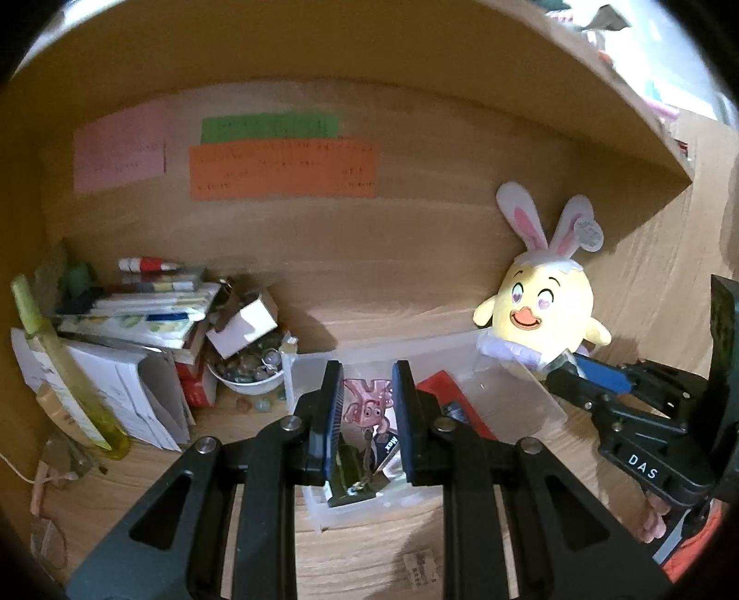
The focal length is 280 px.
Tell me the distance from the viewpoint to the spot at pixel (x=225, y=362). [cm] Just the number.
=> 27
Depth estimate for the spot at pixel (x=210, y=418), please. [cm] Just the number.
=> 27
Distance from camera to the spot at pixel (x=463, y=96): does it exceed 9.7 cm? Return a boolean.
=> True
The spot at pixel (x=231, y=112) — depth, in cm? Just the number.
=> 22
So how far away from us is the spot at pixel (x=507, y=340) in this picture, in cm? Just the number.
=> 33
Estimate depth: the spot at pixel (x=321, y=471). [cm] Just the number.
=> 6
